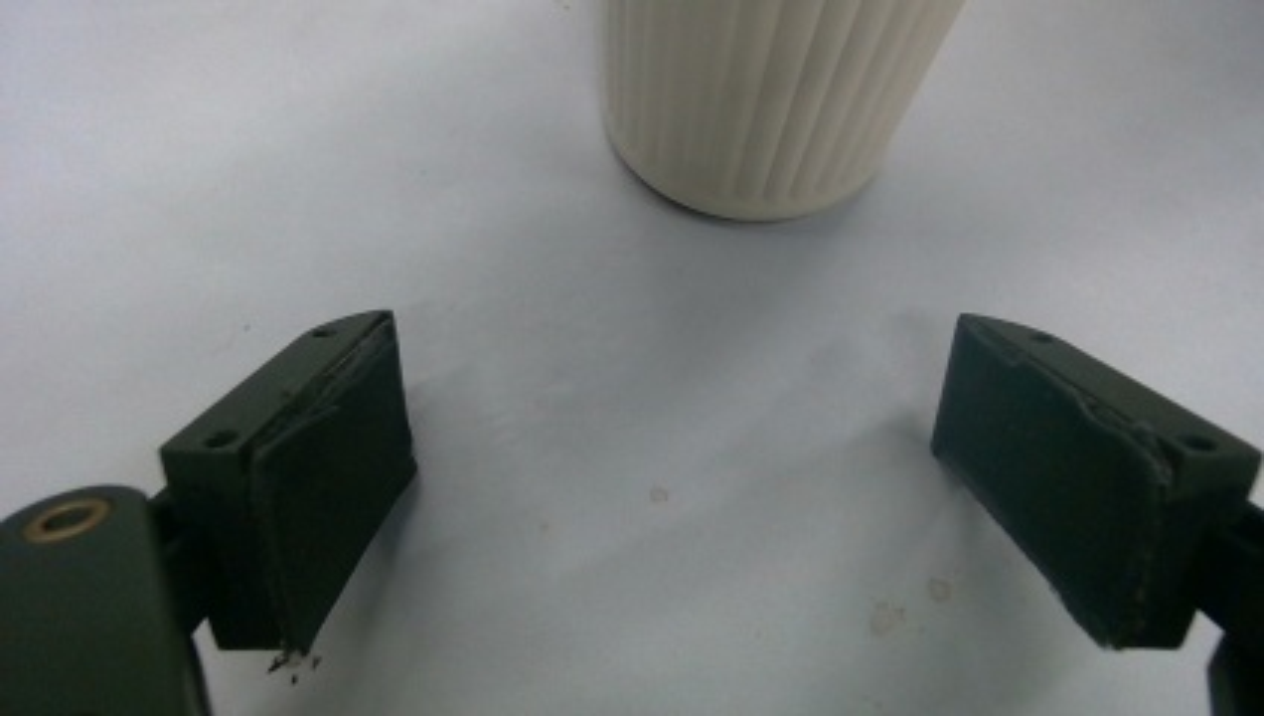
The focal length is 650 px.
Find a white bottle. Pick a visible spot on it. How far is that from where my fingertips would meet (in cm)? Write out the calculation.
Where the fingertips would meet: at (690, 369), depth ≈ 11.2 cm
White bottle: at (761, 88), depth ≈ 9.5 cm
Forward = object depth - fingertip depth = 9.5 - 11.2 = -1.7 cm
Right of the fingertips ≈ 0.9 cm
Down from the fingertips ≈ -4.2 cm
Distance = √(forward² + right² + down²) = √((-1.7)² + 0.9² + (-4.2)²) = 4.6 cm
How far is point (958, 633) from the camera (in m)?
0.093
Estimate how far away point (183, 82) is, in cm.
13.3
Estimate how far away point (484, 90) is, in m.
0.134
